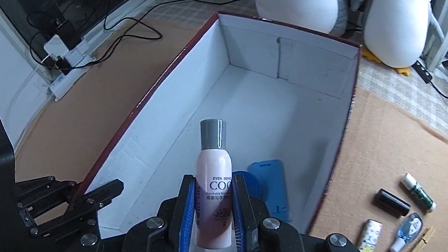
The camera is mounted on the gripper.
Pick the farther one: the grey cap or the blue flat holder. the blue flat holder
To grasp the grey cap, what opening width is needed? approximately 0.013 meters
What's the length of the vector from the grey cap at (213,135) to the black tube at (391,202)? approximately 0.235 meters
